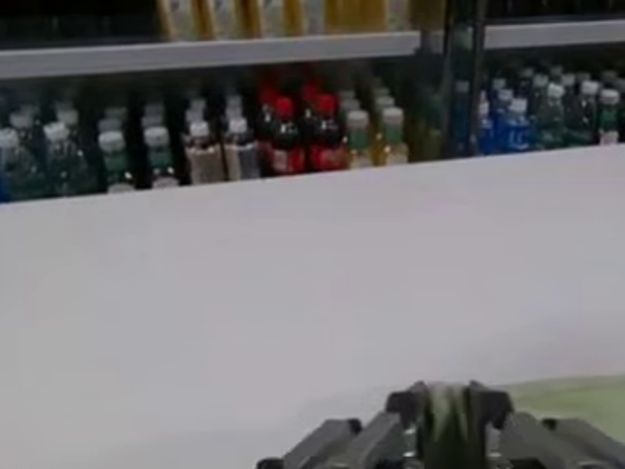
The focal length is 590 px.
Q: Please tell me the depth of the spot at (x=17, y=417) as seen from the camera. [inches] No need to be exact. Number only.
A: 10
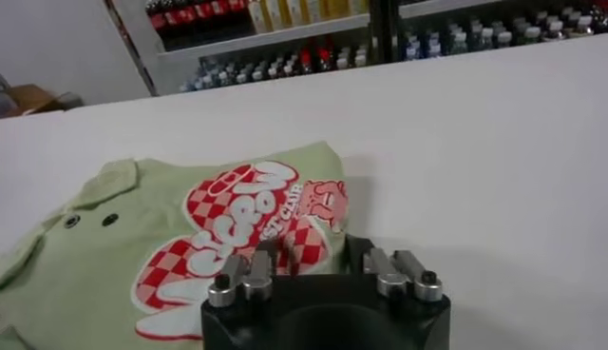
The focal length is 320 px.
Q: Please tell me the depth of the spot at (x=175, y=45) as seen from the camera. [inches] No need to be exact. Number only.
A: 52
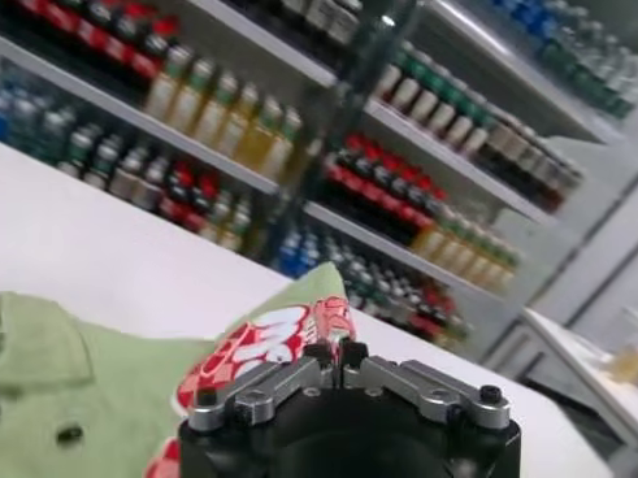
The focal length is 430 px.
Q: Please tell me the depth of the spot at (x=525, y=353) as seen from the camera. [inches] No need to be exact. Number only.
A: 106
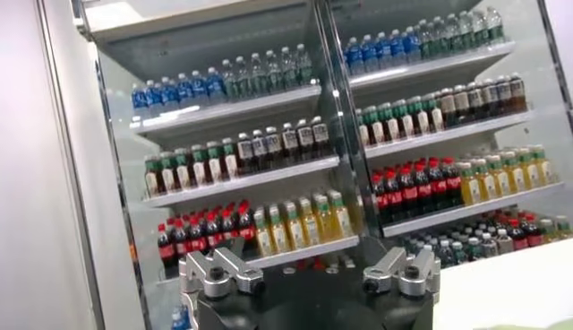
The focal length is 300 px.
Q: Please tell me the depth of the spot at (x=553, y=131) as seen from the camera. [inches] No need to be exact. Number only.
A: 53
